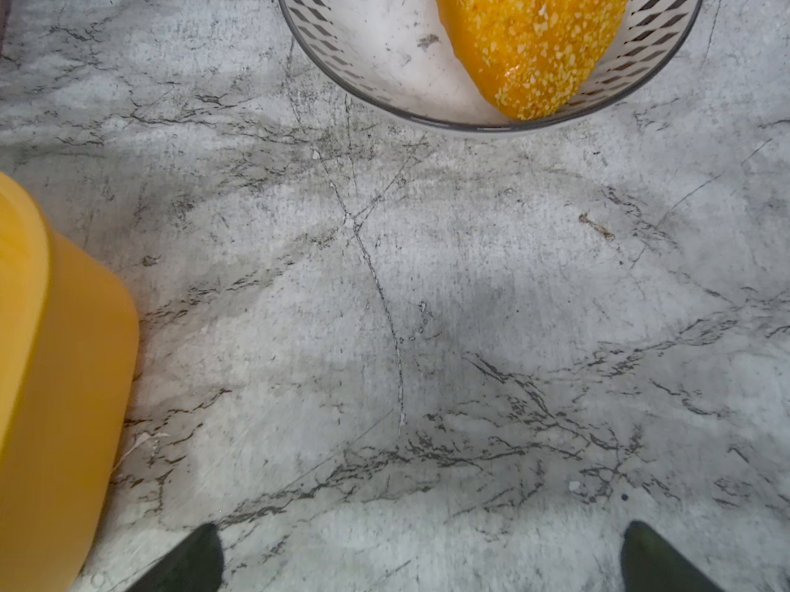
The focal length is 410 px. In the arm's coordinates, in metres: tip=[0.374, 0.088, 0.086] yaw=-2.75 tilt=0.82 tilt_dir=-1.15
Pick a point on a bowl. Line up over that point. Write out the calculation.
Bowl: at (358, 6)
Where the gripper would land: (429, 522)
Offset right in the picture ~ -0.041 m
Offset up in the picture ~ 0.249 m
Picture right, in the arm's axes = (cos(yaw), sin(yaw)) = (cos(-2.75), sin(-2.75)) = (-0.924, -0.382)
Picture up, in the arm's axes = (-sin(yaw), cos(yaw)) = (0.382, -0.924)
Move = offset right * picture right + offset up * picture up = -0.041 * (-0.924, -0.382) + 0.249 * (0.382, -0.924) = (0.133, -0.214) m
Goal = tip + move = (0.374, 0.088) + (0.133, -0.214) = (0.507, -0.126) m
Distance to move = sqrt(0.133**2 + (-0.214)**2) = 0.252 m
Lined up before moving (within 0.02 m)? 0.252 >= 0.02, so no
